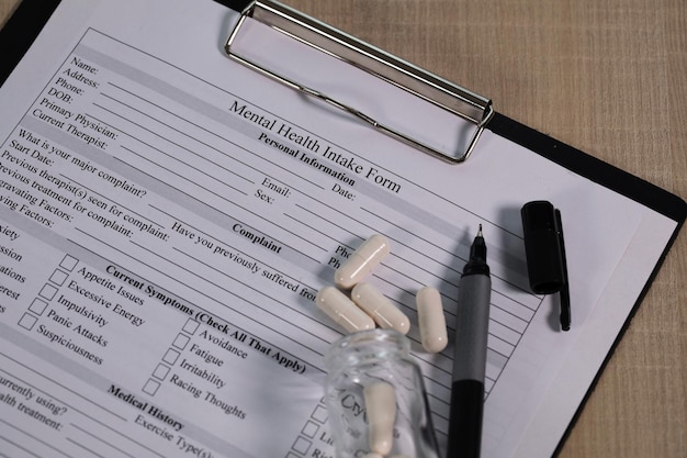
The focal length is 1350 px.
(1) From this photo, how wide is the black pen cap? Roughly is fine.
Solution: 12 millimetres.
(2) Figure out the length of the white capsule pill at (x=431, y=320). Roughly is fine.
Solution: 22 millimetres.
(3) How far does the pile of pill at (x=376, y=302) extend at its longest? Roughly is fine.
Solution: 42 millimetres.
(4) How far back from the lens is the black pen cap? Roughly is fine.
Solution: 453 millimetres.
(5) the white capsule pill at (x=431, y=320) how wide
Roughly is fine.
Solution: 9 millimetres.
